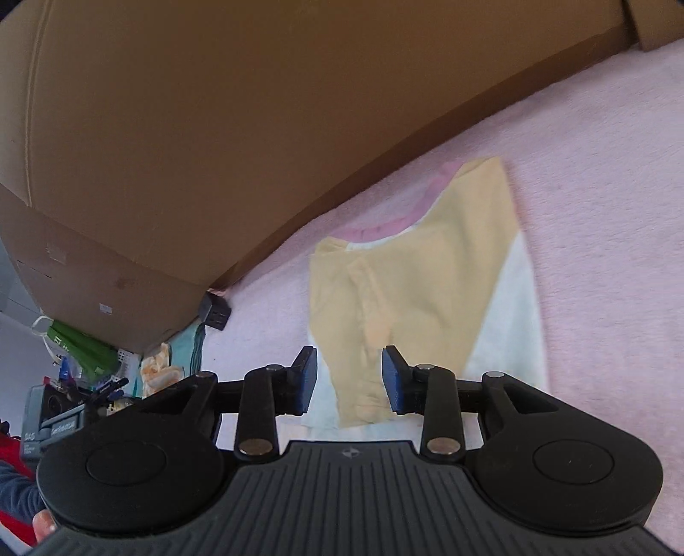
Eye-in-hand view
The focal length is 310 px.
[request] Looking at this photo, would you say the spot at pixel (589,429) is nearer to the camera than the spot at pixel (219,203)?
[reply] yep
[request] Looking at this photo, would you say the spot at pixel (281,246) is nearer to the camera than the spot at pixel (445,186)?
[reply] nope
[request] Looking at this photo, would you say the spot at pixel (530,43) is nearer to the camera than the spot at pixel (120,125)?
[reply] yep
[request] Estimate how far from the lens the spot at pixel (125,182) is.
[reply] 29 centimetres
